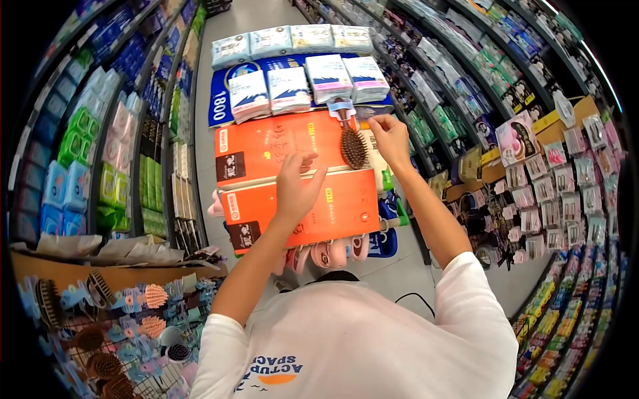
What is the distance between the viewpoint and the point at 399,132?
0.346 m

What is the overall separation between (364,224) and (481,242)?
3.039ft

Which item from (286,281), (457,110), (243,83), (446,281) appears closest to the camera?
(446,281)

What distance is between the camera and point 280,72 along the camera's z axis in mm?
427

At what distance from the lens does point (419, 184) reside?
1.089 feet

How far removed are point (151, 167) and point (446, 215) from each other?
140.1 centimetres

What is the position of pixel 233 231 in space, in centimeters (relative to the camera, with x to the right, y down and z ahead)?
(-21.6, 6.5, 46.9)

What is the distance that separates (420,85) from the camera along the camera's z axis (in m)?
1.091

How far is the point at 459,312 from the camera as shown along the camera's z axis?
0.206 meters

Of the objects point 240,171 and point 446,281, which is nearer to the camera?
point 446,281

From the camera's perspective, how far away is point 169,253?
2.025 ft

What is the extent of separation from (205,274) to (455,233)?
116.6 cm

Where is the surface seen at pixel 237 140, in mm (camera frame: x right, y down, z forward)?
(-212, -163, 468)

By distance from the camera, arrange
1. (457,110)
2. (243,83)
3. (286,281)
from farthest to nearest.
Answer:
(286,281) > (457,110) > (243,83)

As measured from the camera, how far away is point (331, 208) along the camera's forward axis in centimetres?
48.1

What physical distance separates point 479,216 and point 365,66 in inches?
36.76

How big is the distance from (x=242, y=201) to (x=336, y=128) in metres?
0.292

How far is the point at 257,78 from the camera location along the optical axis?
430 millimetres

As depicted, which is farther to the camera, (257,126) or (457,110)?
(457,110)

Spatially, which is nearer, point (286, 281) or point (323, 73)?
point (323, 73)

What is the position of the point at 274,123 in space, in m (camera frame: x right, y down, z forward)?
(-0.117, -0.208, 0.483)

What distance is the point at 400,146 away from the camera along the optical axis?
0.345 m

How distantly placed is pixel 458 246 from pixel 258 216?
428 mm
